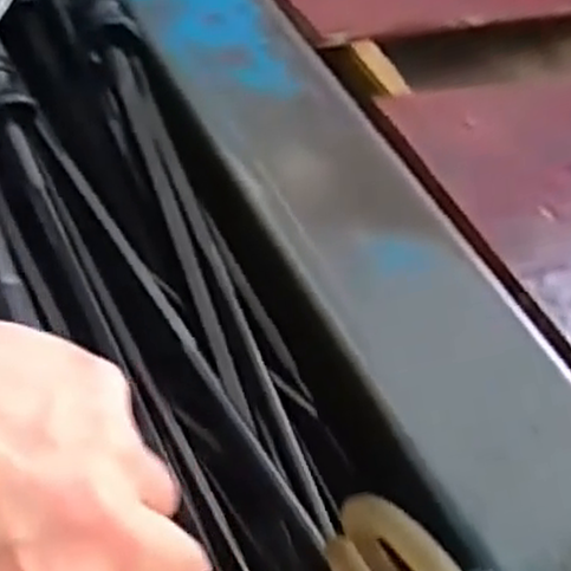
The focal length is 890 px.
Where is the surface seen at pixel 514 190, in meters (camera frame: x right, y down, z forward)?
(0.107, -0.044, 0.424)

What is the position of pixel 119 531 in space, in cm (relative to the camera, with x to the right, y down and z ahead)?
(-4.3, 6.4, 23.0)

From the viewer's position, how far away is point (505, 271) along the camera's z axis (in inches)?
15.30

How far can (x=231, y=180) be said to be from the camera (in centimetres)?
40.6

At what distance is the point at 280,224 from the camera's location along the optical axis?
39.7 centimetres

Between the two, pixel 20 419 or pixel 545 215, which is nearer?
pixel 20 419

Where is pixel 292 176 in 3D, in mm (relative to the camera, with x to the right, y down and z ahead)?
(3, -49, 404)

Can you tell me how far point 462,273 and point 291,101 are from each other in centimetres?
12.0

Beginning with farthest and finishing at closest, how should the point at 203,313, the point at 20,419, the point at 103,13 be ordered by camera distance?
1. the point at 103,13
2. the point at 203,313
3. the point at 20,419

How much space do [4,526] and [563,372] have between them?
0.747 feet

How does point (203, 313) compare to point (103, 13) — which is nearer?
point (203, 313)

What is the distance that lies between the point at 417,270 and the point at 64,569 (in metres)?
0.208

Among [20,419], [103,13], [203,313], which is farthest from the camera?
[103,13]

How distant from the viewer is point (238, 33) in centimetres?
46.3

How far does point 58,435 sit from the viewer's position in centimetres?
22.9

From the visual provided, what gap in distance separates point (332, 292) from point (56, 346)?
0.151 m

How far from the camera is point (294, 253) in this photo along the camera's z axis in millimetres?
386

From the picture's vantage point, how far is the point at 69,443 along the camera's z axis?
0.750ft

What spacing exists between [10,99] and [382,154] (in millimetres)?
162

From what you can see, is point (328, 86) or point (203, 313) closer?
point (203, 313)

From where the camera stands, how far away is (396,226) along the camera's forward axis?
1.275 feet

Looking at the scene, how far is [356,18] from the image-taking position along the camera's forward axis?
19.61 inches

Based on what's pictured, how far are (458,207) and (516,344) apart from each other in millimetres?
75
